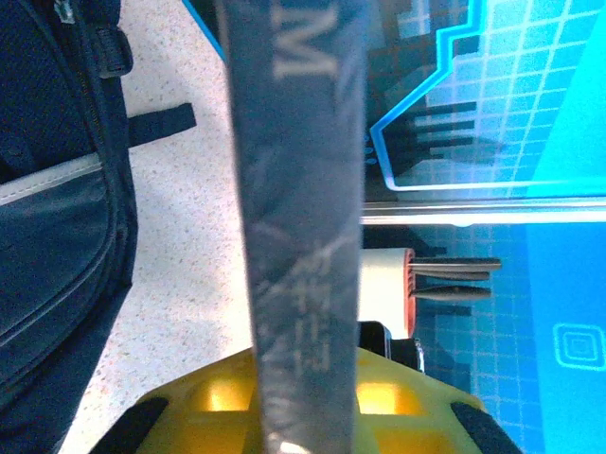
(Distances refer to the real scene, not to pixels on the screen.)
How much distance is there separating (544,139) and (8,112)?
651mm

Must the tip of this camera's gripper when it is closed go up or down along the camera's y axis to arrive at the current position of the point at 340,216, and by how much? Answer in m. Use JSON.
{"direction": "up", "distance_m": 0.035}

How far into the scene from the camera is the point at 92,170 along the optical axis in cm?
20.1

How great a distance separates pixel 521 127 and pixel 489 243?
0.282 m

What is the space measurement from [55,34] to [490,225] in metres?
0.778

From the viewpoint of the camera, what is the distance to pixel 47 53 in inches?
7.36

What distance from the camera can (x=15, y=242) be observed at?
6.69 inches

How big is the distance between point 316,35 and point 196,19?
439 mm

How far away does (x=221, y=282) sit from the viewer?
44.2cm

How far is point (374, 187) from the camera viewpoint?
0.773 meters

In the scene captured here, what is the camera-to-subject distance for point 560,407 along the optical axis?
629mm

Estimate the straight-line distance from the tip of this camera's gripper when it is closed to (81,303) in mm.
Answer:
164

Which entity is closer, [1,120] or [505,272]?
[1,120]

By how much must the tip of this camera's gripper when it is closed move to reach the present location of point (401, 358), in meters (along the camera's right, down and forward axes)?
(0.060, 0.048, 0.136)

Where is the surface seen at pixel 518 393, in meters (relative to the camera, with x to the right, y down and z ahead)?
(0.386, 0.301, 0.654)

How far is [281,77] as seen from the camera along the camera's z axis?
3.7cm

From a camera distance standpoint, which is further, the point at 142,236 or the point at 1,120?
the point at 142,236

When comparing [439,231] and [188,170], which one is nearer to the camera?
[188,170]

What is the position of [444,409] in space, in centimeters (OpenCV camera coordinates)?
(2.4, 3.0, 6.1)

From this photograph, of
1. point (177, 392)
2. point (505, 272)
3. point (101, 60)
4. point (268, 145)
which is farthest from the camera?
point (505, 272)

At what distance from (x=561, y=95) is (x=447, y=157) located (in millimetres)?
191

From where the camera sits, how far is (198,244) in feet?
1.317

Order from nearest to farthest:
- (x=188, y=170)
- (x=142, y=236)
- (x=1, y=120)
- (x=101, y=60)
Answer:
(x=1, y=120), (x=101, y=60), (x=142, y=236), (x=188, y=170)

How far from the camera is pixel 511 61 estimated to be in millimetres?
441

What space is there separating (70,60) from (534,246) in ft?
2.612

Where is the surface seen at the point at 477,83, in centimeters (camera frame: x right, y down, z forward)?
(23.0, -18.8, 48.1)

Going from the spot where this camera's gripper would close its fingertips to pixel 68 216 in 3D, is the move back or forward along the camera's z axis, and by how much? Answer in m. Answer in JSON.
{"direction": "forward", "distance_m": 0.100}
